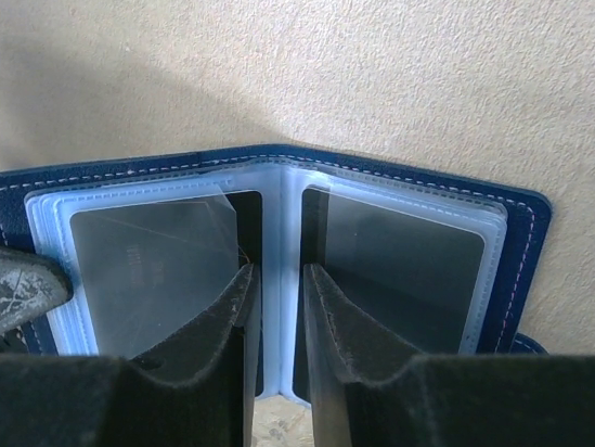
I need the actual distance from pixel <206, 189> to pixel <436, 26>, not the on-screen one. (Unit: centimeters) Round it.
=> 7 cm
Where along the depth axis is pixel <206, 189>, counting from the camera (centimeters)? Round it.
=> 14 cm
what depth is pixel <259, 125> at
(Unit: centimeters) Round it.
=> 15 cm
